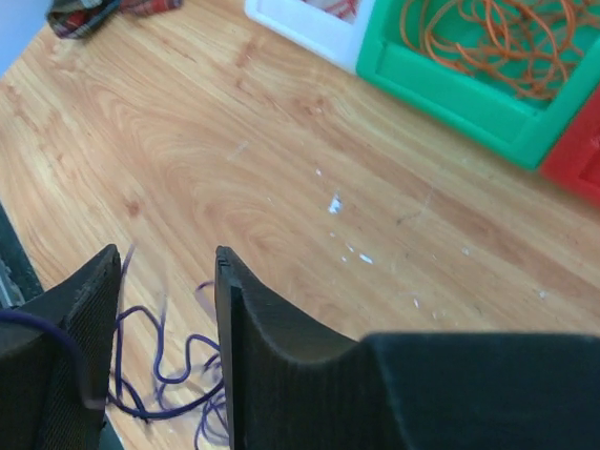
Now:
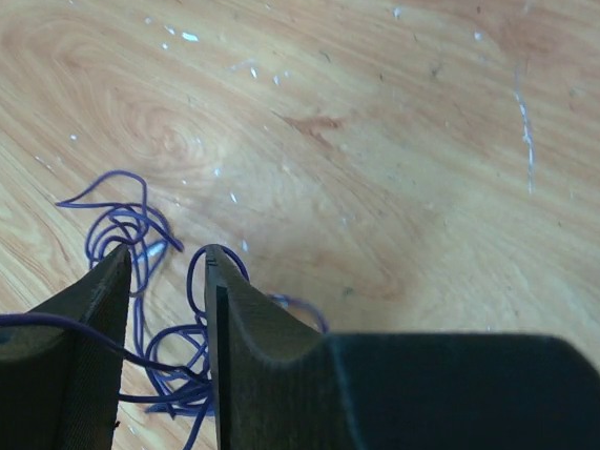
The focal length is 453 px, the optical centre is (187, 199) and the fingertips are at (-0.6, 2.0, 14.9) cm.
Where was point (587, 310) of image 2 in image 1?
out of view
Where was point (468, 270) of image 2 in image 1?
out of view
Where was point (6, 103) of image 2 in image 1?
[200, 259]
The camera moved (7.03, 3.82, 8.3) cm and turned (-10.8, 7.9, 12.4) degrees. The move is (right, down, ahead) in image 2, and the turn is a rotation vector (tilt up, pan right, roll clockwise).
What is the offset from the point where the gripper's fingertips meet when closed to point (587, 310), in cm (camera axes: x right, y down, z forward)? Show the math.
Same point in image 1: out of view, so can't triangulate
Depth by eye ≈ 13.8 cm
Right of the camera ≈ 12.4 cm
Down from the camera ≈ 3.4 cm
Offset = (right, down, depth) - fingertips = (12.4, 3.4, 13.8) - (-0.6, 2.0, 14.9) = (13.0, 1.4, -1.1) cm
Between the fingers? no
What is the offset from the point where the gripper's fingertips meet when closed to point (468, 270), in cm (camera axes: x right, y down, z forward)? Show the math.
Same point in image 1: out of view, so can't triangulate
Depth by eye ≈ 15.3 cm
Right of the camera = (x - centre x) · depth / focal length = (468 - 187) · 15.3 / 453 = 9.5 cm
Down from the camera = (y - centre y) · depth / focal length = (270 - 199) · 15.3 / 453 = 2.4 cm
Offset = (right, down, depth) - fingertips = (9.5, 2.4, 15.3) - (-0.6, 2.0, 14.9) = (10.1, 0.4, 0.4) cm
Between the fingers? no
